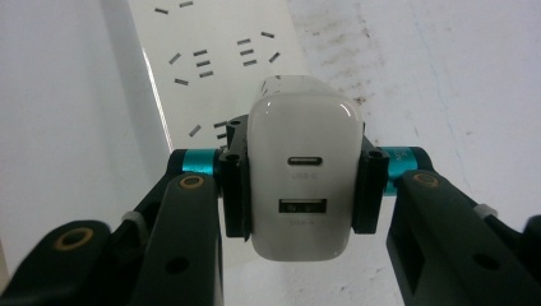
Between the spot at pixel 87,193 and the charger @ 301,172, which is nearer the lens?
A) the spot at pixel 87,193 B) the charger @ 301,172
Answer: B
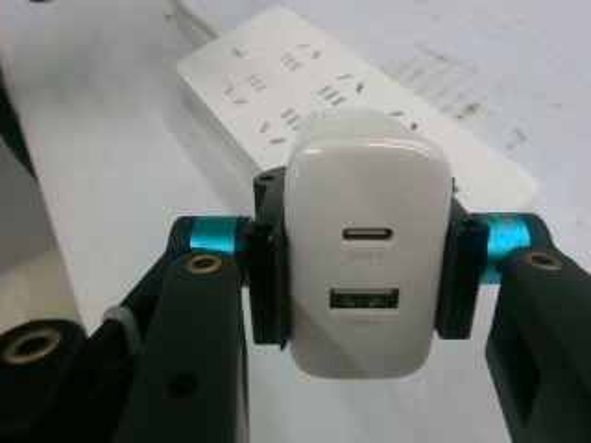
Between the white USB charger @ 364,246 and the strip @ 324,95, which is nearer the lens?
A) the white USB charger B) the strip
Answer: A
